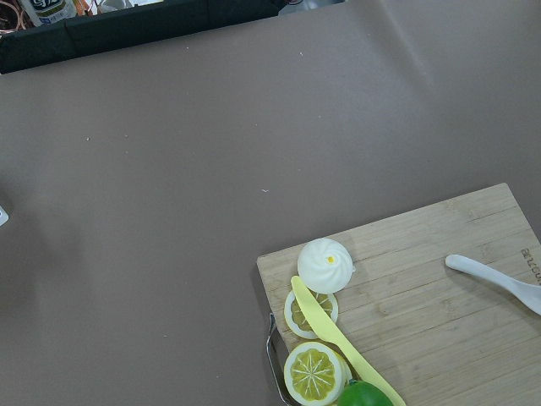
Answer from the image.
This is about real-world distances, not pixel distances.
> Kindly provide the distance between the spot at <190, 69> and the spot at <156, 115>. Answer in a sentence.
The direct distance between the spot at <190, 69> and the spot at <156, 115> works out to 8.4 cm.
> Checking: how far is the spot at <225, 230> from my camera right now? Answer in a sentence.
The spot at <225, 230> lies at roughly 46.6 cm from the camera.
> Is the spot at <474, 130> at a shallower depth than the spot at <45, 223>? Write 1 for yes and 0 for no.
0
> Need depth of the spot at <156, 115> from the camera. Answer in a sentence.
The camera sees the spot at <156, 115> at a depth of 51.4 cm.
